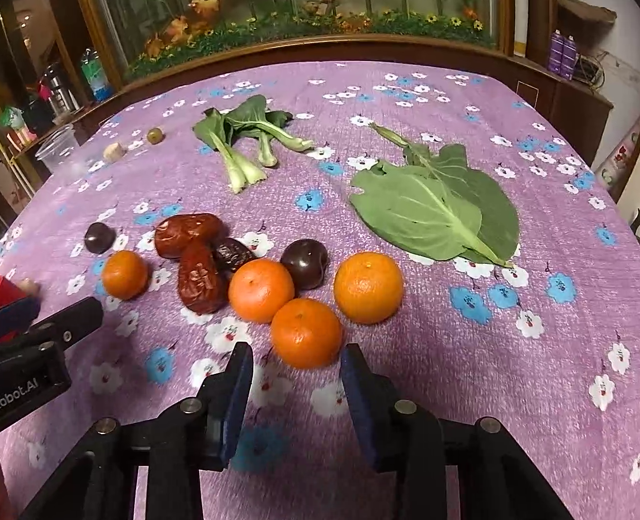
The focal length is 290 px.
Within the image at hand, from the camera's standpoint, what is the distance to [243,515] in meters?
0.088

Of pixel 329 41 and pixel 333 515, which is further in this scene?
pixel 329 41

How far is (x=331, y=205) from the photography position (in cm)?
19.9

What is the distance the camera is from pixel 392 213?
18.3 centimetres

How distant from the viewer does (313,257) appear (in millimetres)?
154

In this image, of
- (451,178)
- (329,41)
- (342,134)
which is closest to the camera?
(451,178)

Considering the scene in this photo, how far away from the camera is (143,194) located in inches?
9.96

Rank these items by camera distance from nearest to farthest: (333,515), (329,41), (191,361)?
(333,515), (191,361), (329,41)

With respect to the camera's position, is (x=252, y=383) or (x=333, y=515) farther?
(x=252, y=383)

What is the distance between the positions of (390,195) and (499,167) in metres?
0.138

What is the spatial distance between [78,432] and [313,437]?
5.73 inches

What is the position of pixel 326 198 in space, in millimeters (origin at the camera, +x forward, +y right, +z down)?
(204, 5, -44)

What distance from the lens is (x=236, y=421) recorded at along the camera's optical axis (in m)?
0.074

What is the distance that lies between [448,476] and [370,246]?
0.431 ft

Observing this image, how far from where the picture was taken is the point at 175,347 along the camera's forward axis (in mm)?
144

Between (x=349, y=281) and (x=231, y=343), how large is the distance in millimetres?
70

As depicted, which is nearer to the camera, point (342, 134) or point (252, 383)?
point (252, 383)

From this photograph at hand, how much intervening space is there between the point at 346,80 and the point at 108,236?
0.409 metres

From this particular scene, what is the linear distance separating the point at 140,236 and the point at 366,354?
0.648 ft

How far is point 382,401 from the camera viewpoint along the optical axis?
7.4 cm

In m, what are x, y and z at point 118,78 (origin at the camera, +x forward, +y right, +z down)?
(0.975, -0.968, -0.931)

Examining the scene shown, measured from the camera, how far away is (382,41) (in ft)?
2.902

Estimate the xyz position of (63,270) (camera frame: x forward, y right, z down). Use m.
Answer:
(0.198, -0.244, 0.006)
